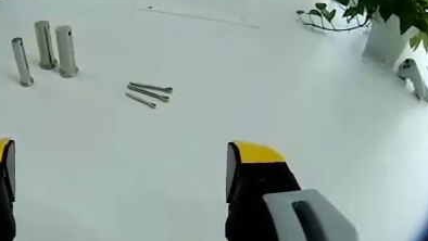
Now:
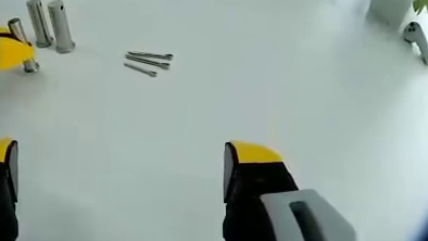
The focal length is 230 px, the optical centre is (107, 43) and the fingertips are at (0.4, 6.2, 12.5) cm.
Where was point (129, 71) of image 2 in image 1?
[130, 102]
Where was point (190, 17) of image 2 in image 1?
[191, 51]
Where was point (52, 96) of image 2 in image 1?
[53, 116]
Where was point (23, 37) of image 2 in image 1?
[23, 56]
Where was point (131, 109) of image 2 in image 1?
[131, 137]
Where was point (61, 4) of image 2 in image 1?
[69, 30]
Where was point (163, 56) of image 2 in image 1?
[163, 89]
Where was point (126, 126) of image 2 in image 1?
[125, 153]
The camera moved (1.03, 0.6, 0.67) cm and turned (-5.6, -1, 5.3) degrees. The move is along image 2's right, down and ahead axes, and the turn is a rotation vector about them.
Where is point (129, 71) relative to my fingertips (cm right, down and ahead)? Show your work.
Same point in image 1: (130, 102)
Lens distortion: small
Corrected for the turn = (130, 102) rotated by (5.6, 1, -5.3) degrees = (138, 76)
Shift in x = 138 − 129 = 9 px, too small to triangulate
Depth by eye ≈ 24.5 cm
Right of the camera = (x − centre x) × depth / focal length = (129 − 107) × 24.5 / 230 = 2.3 cm
Down from the camera = (y − centre y) × depth / focal length = (71 − 43) × 24.5 / 230 = 3.0 cm
From the fingertips = (right, down, depth) − fingertips = (2.3, 3.0, 24.5) − (0.4, 6.2, 12.5) = (1.9, -3.2, 12.0) cm
Between the fingers? no
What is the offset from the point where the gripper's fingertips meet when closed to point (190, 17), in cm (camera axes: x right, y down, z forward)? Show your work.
Same point in image 1: (191, 51)
Lens distortion: small
Corrected for the turn = (191, 51) rotated by (5.6, 1, -5.3) degrees = (195, 20)
Shift in x = 195 − 190 = 5 px, too small to triangulate
Depth by eye ≈ 33.1 cm
Right of the camera ≈ 12.5 cm
Down from the camera ≈ -3.8 cm
From the fingertips = (right, down, depth) − fingertips = (12.5, -3.8, 33.1) − (0.4, 6.2, 12.5) = (12.1, -10.0, 20.6) cm
Between the fingers? no
